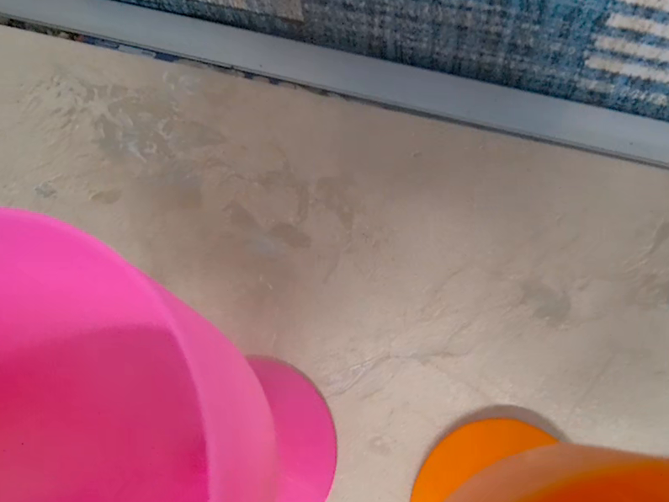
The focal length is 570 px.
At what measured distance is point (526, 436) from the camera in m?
0.23

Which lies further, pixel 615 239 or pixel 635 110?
pixel 635 110

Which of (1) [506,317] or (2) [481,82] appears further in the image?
(2) [481,82]

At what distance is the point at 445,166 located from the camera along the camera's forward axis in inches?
10.65

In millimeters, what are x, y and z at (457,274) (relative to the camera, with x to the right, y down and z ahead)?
(57, 11, 257)

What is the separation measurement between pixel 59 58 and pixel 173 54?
0.06 metres

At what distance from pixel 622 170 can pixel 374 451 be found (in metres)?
0.17

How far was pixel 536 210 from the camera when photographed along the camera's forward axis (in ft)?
0.85

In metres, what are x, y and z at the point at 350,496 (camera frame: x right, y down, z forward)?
(0.007, 0.099, 0.237)

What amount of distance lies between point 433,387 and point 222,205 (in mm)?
127

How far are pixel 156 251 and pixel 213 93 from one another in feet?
0.25

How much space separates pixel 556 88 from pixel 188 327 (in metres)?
0.25

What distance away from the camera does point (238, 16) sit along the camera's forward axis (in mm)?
319

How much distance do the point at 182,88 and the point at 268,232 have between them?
0.271ft

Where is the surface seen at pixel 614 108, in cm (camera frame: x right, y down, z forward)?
(14.4, -6.7, 28.6)

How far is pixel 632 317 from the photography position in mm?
242

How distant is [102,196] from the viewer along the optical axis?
0.29m

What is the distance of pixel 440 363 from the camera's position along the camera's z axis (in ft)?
0.81

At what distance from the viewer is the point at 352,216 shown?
0.27m

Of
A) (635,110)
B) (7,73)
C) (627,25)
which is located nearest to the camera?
(627,25)

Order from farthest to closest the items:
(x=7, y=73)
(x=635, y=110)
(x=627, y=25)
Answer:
(x=7, y=73)
(x=635, y=110)
(x=627, y=25)

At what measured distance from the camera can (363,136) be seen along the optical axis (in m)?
0.28
